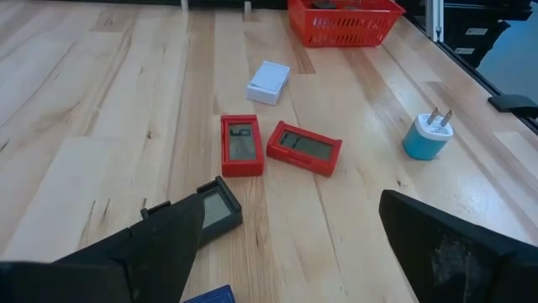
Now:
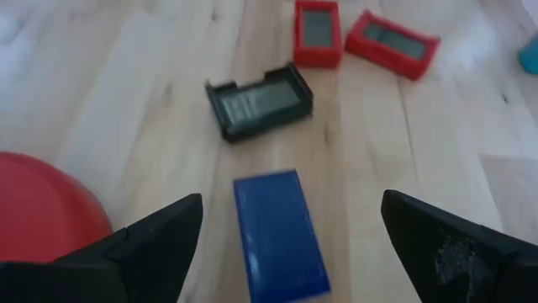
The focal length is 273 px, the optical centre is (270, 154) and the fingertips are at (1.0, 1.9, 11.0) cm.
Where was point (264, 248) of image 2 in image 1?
out of view
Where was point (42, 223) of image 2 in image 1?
out of view
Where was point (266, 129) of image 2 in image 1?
[203, 243]
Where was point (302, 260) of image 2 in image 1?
out of view
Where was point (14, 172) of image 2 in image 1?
out of view
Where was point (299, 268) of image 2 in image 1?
out of view
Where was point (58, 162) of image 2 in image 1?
out of view
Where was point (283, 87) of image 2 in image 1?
[214, 200]
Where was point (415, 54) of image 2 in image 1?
[325, 156]
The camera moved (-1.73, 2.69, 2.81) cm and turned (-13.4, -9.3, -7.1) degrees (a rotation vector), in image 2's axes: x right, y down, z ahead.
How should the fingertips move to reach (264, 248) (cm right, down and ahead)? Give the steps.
Match in image 1: out of view, so can't triangulate
Depth by eye ~ 10.0 cm
Right of the camera = (x - centre x) * depth / focal length = (264 - 270) * 10.0 / 273 = -0.2 cm
Down from the camera = (y - centre y) * depth / focal length = (248 - 154) * 10.0 / 273 = 3.4 cm
Offset = (right, down, depth) - fingertips = (-0.2, 3.4, 10.0) - (1.0, 1.9, 11.0) = (-1.2, 1.5, -1.0) cm
Is that point where the fingertips would close? maybe
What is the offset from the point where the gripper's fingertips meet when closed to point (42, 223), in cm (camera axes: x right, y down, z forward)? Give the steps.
Match in image 1: out of view, so can't triangulate
Depth by eye ~ 11.9 cm
Right of the camera ~ -10.1 cm
Down from the camera ~ 3.1 cm
Offset = (right, down, depth) - fingertips = (-10.1, 3.1, 11.9) - (1.0, 1.9, 11.0) = (-11.1, 1.2, 0.9) cm
Is that point where the fingertips would close? no
